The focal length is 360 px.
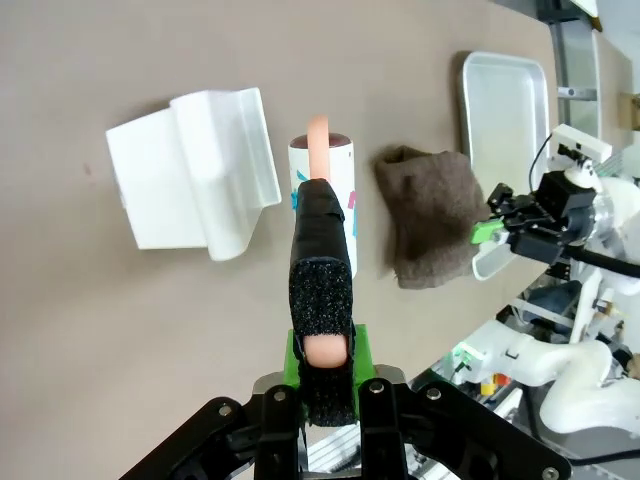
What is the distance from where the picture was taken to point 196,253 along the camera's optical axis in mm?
315

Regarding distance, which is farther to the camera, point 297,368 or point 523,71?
point 523,71

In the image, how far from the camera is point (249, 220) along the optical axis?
26.7 centimetres

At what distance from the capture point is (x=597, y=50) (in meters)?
1.182

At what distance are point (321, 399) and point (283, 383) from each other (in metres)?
0.015

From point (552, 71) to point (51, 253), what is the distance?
0.959m

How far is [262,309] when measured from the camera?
37.3 cm

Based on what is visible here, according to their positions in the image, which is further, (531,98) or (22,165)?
(531,98)

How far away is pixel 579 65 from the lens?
2.663m

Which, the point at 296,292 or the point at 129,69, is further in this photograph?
the point at 129,69

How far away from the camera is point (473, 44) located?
0.461 m

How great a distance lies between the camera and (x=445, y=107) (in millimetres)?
456

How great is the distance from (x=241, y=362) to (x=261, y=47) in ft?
1.054

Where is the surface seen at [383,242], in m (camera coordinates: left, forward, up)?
(-0.071, 0.450, 0.020)

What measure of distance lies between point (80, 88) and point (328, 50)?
242mm

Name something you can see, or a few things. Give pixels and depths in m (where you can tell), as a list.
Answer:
- stand [195,170]: 0.210 m
- roller [325,180]

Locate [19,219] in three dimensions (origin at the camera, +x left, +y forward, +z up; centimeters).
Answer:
(24.5, 21.3, 3.1)

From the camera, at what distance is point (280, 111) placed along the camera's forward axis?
0.324 meters
